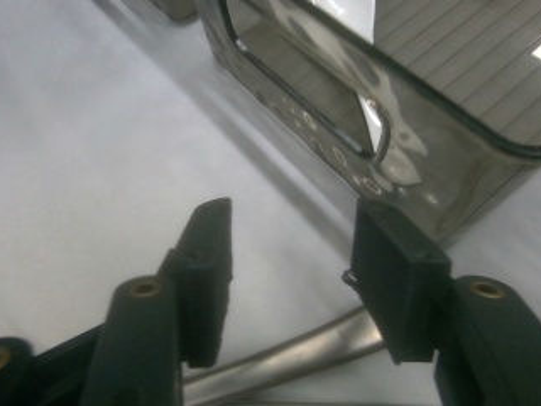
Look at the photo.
depth of the metal handle at <291, 349>: 5 inches
lens-to-spot at <416, 246> distance: 3 inches
spatial distance the metal handle at <291, 349> to the spot at <416, 246>: 3 inches
lens-to-spot at <509, 119> distance: 6 inches
